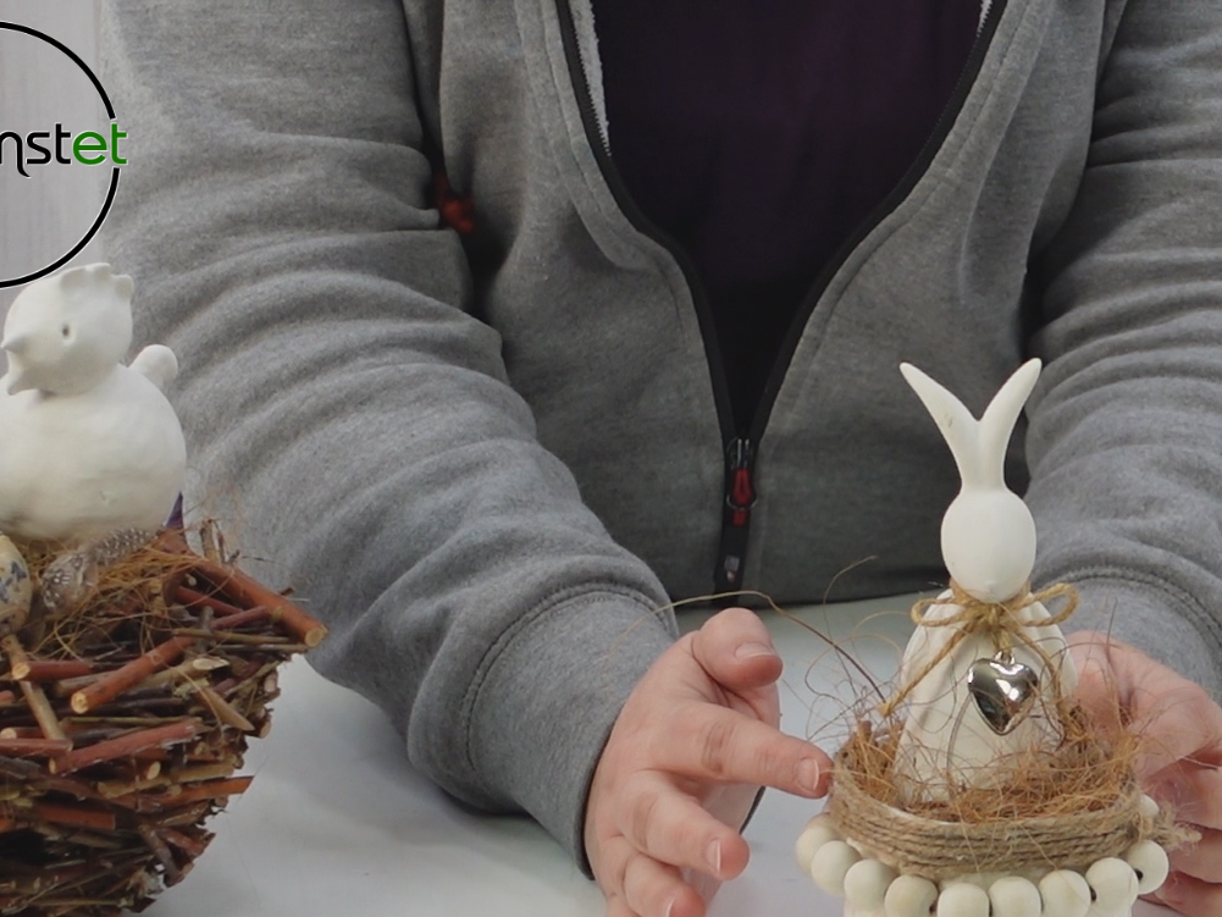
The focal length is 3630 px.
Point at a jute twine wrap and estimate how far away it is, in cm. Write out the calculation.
Location: (985, 839)
Opposite edges: (830, 819), (1177, 843)
Size in the image = sqrt((1177 - 830)^2 + (843 - 819)^2) = 348 px
True size ≈ 11.2 cm
Distance = focal length * true size / size in the image = 3630 * 11.2 / 348 = 116.8 cm
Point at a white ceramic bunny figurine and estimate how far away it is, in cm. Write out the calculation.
Location: (985, 567)
Opposite edges: (966, 786), (1018, 369)
Size in the image = sqrt((1018 - 966)^2 + (786 - 369)^2) = 420 px
True size ≈ 13.6 cm
Distance = focal length * true size / size in the image = 3630 * 13.6 / 420 = 117.5 cm
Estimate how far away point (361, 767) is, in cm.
145.9
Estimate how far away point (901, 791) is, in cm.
117.7
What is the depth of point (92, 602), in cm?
122.9
